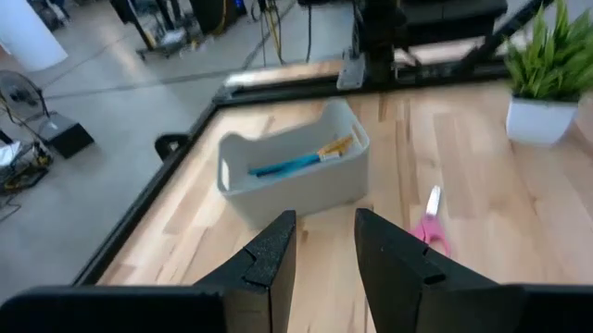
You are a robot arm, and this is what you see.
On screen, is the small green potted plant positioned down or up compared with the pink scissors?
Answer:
up
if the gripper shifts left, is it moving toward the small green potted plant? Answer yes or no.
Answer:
no
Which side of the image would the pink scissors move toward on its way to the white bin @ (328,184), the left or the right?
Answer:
left
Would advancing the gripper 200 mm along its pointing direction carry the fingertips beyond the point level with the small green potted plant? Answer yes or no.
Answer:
no
